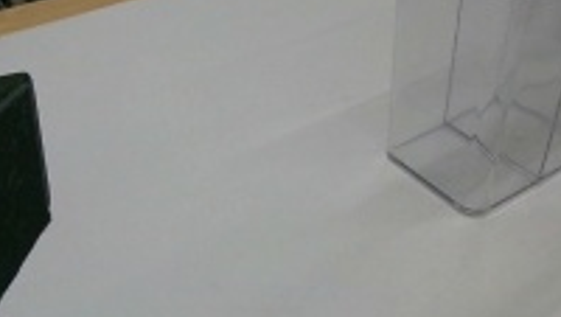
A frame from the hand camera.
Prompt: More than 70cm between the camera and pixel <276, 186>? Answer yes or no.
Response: No

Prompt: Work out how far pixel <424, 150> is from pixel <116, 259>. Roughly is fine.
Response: 15cm

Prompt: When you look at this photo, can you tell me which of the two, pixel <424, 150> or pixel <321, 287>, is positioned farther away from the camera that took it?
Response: Pixel <424, 150>

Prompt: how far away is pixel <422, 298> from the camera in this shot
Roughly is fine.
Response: 24cm

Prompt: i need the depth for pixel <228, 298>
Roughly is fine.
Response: 24cm

